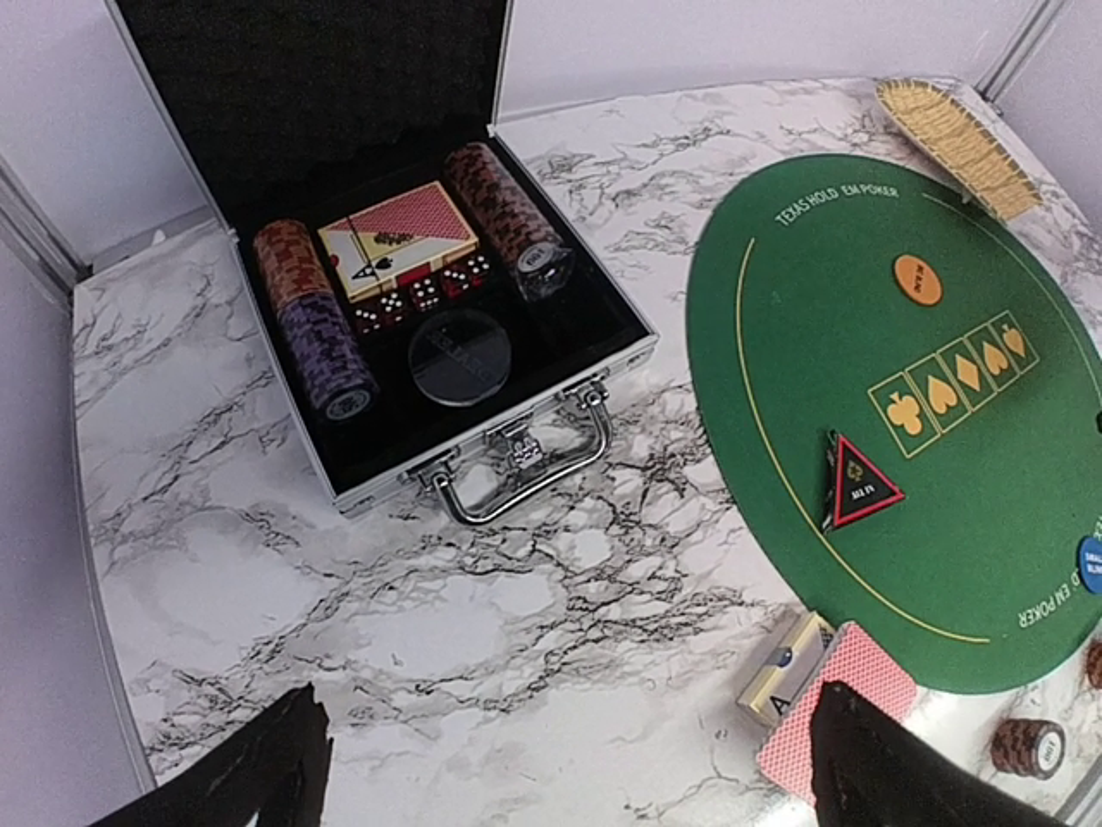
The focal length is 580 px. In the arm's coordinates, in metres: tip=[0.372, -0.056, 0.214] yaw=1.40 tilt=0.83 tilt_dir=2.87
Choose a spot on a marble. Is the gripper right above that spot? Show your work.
Marble: pixel (538, 667)
Where the gripper would land: (525, 682)
Offset right in the picture ≈ 0.007 m
Offset up in the picture ≈ 0.008 m
Picture right, in the arm's axes = (cos(yaw), sin(yaw)) = (cos(1.40), sin(1.40)) = (0.170, 0.985)
Picture up, in the arm's axes = (-sin(yaw), cos(yaw)) = (-0.985, 0.170)
Move = offset right * picture right + offset up * picture up = 0.007 * (0.170, 0.985) + 0.008 * (-0.985, 0.170) = (-0.007, 0.008) m
Target = tip + move = (0.372, -0.056) + (-0.007, 0.008) = (0.365, -0.048) m
Length of the move = sqrt((-0.007)^2 + 0.008^2) = 0.011 m
Lined up (within 0.02 m)? 0.011 < 0.02, so yes
